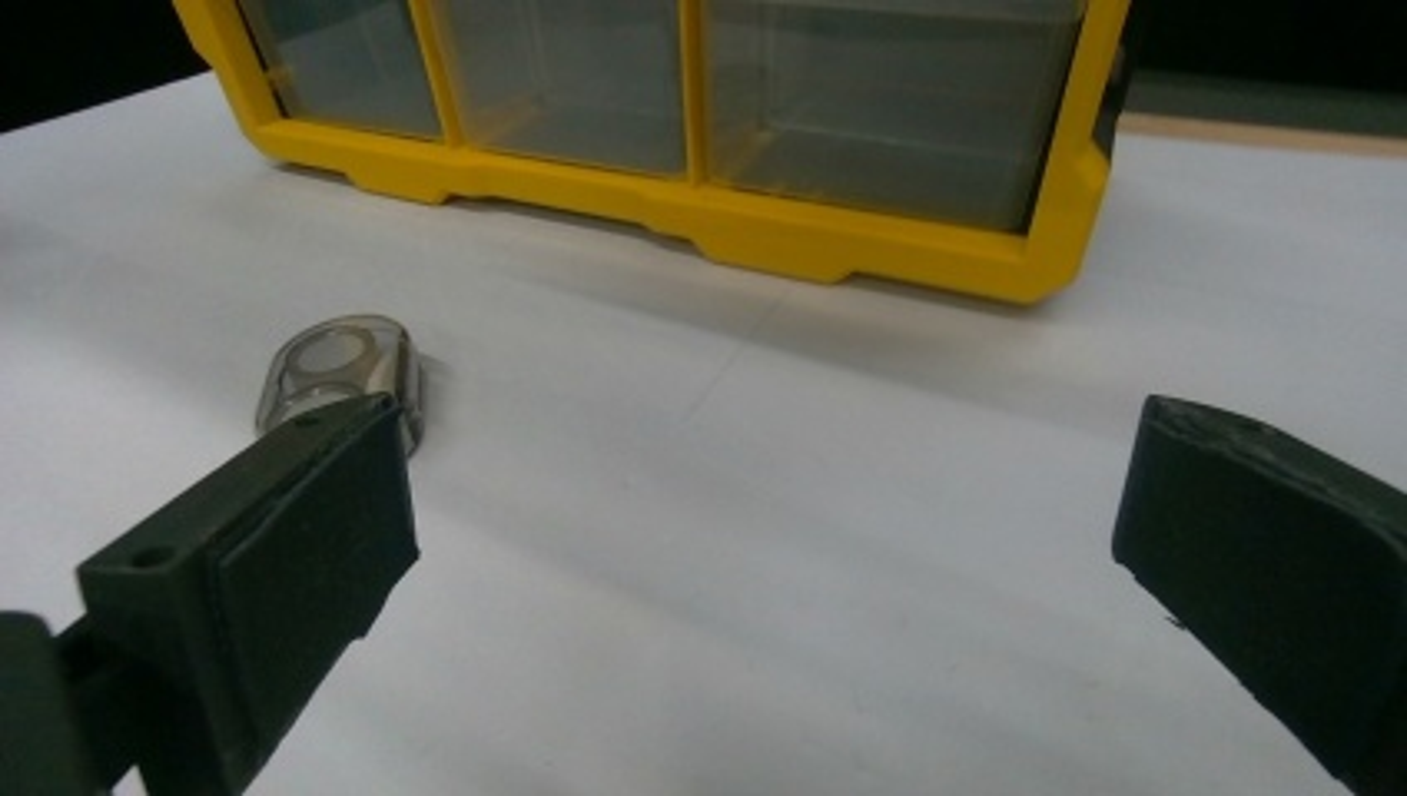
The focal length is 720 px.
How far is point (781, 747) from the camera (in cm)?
13.7
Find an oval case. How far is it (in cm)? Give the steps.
Location: (340, 373)
Edge pixels: (270, 366), (424, 390)
Apparent span = √((424 - 270)² + (390 - 366)²) = 156 px
Physical span ≈ 4.5 cm
Distance = focal length × physical span / apparent span = 720 × 4.5 / 156 = 20.8 cm
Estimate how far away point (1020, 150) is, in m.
0.217
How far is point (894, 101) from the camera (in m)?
0.226
